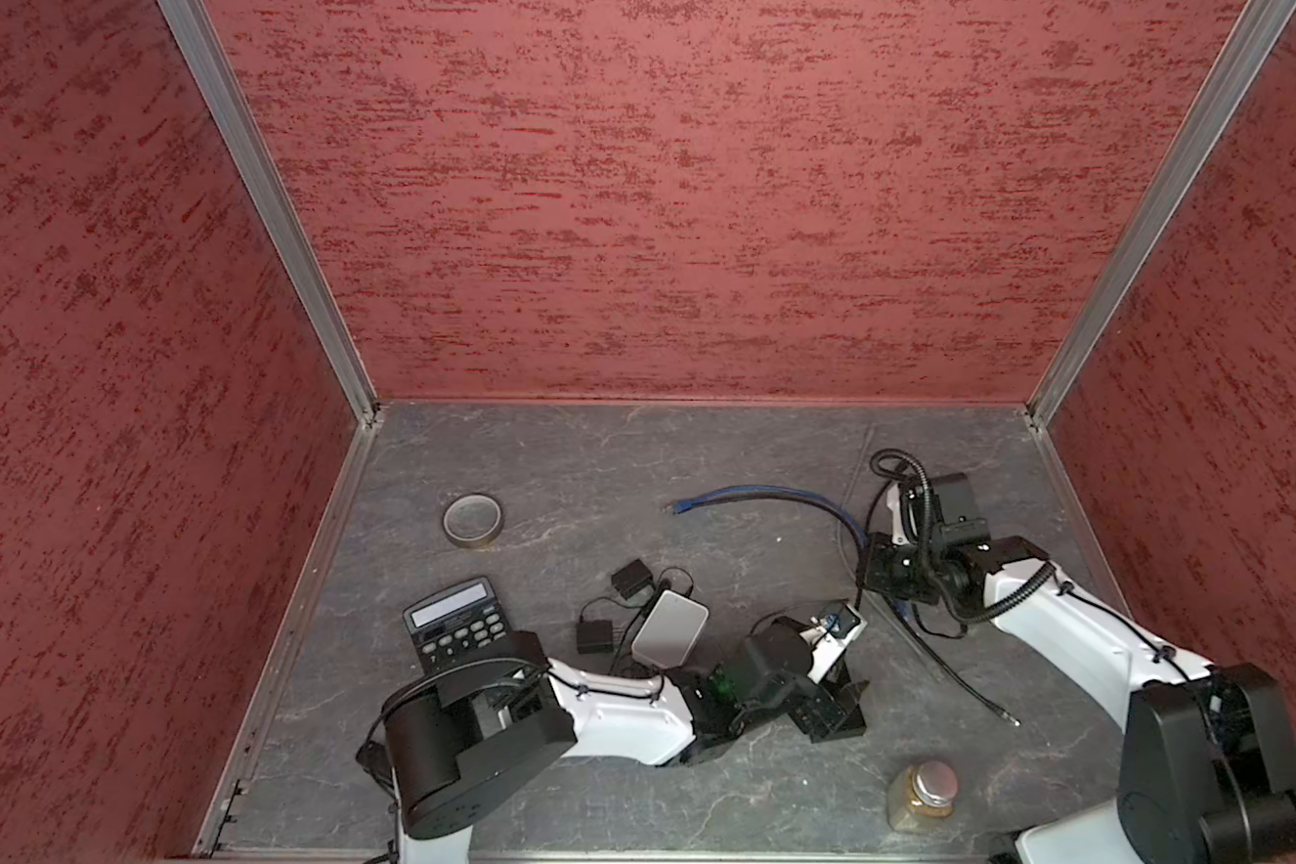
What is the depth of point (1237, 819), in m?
0.44
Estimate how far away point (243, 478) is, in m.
0.92
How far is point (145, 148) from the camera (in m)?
0.75
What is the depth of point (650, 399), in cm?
127.8
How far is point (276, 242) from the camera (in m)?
1.00
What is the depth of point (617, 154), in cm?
92.0
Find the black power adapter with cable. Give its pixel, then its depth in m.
(593, 636), 0.957 m
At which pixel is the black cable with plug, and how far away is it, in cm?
(1006, 714), 88.4 cm
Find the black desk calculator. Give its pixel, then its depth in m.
(464, 622), 0.944 m
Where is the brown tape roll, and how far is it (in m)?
(472, 520), 1.084 m
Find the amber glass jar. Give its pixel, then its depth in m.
(921, 794), 0.734 m
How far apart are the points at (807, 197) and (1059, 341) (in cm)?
53.3
